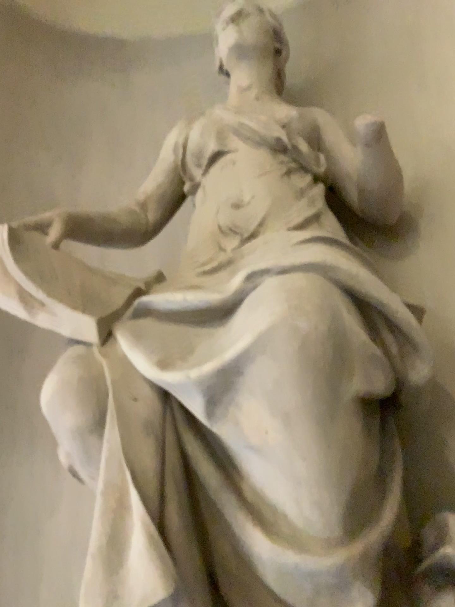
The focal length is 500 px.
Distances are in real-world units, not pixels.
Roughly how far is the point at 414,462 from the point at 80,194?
89.0 inches

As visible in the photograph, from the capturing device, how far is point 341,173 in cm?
224

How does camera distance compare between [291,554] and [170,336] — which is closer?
[291,554]

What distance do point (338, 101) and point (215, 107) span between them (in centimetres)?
83

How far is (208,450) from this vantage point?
4.08 feet

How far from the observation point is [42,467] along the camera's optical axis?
235 cm

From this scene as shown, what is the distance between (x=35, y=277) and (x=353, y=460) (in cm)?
102

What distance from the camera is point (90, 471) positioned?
1.31 meters

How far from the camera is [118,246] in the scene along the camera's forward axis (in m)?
2.15

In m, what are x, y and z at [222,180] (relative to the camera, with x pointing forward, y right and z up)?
(2.01, -0.02, 0.49)

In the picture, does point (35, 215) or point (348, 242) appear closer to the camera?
point (35, 215)

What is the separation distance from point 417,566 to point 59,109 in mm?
3021

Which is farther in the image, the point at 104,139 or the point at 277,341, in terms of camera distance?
the point at 104,139

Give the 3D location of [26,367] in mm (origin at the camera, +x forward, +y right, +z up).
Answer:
(2490, -1011, -328)

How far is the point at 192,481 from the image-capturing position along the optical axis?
1260mm

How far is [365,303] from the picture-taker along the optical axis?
49.1 inches

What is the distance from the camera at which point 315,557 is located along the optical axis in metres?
1.08

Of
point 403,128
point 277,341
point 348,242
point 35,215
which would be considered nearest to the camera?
point 277,341

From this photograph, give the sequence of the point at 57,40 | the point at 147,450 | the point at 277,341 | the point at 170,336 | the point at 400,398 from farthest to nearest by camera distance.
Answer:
the point at 57,40
the point at 400,398
the point at 170,336
the point at 147,450
the point at 277,341

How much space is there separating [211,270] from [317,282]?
1.75 feet

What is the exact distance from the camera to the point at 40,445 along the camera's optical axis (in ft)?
7.81

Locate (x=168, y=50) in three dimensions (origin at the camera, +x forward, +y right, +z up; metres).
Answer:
(3.43, -0.41, 1.73)

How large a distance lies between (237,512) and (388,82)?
2.33 metres
